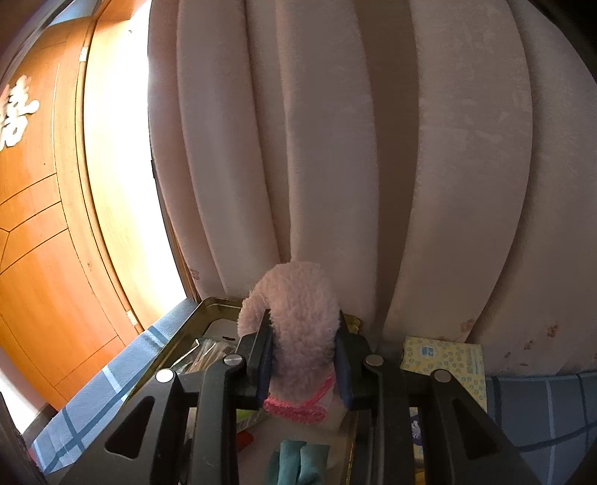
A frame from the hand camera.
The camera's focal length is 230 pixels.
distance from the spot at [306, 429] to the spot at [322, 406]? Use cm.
5.3 cm

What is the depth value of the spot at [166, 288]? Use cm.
114.2 cm

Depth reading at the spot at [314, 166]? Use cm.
13.8 cm

